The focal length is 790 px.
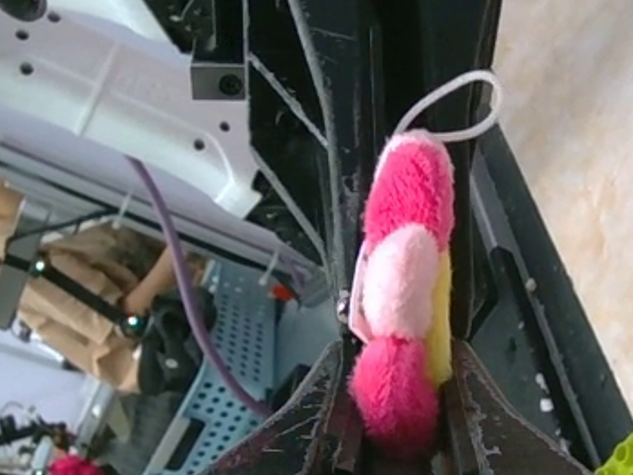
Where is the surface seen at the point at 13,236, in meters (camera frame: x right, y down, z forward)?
(-0.326, -0.001, 0.909)

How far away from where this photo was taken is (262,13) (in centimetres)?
18.3

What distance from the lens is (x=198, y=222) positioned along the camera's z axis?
2.974 ft

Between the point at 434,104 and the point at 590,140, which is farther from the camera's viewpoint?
the point at 590,140

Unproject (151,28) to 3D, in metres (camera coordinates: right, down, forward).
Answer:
(-0.067, -0.087, 0.340)

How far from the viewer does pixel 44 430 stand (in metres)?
3.333

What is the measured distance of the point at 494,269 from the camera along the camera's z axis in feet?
1.601

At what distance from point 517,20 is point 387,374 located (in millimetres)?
580

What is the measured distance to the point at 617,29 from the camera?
1.519ft

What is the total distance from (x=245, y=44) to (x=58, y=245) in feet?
2.622

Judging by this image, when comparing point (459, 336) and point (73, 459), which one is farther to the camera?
point (73, 459)

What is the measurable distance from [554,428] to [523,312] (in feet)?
0.294

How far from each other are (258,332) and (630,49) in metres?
0.588

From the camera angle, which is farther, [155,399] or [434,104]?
[155,399]

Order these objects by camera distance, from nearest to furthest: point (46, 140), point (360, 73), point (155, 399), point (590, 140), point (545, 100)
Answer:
point (360, 73) → point (590, 140) → point (545, 100) → point (46, 140) → point (155, 399)

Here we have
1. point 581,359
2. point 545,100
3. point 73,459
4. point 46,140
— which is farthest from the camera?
point 73,459

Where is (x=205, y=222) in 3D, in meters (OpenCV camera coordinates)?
(-0.120, -0.017, 0.906)

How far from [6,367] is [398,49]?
13.551 feet

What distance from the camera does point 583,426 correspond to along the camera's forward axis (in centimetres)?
36.5

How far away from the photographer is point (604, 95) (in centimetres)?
44.6

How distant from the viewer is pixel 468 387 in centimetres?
11.1

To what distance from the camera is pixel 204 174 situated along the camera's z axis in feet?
1.626

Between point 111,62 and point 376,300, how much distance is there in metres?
0.402
